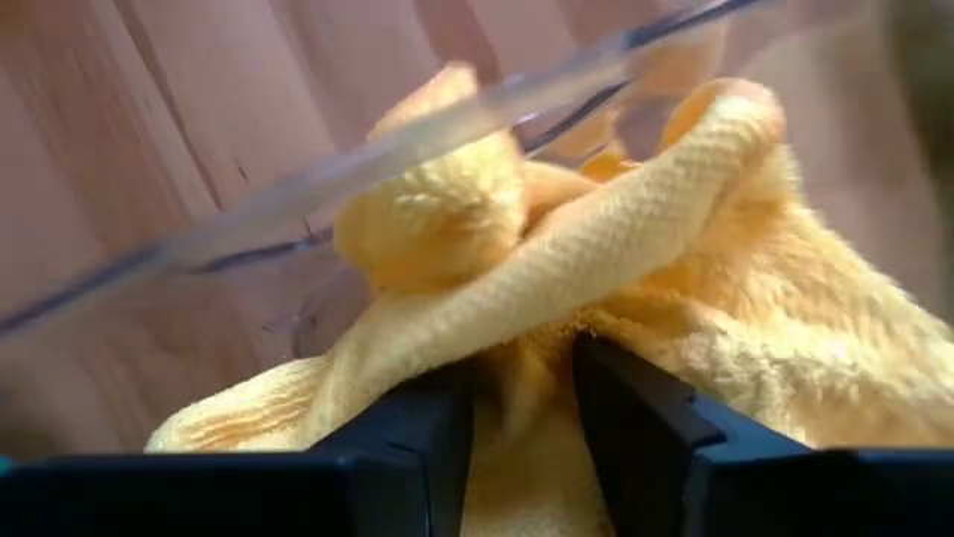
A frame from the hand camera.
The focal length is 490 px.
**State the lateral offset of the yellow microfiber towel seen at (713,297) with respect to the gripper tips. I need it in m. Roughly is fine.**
For the yellow microfiber towel seen at (713,297): 0.03 m right.

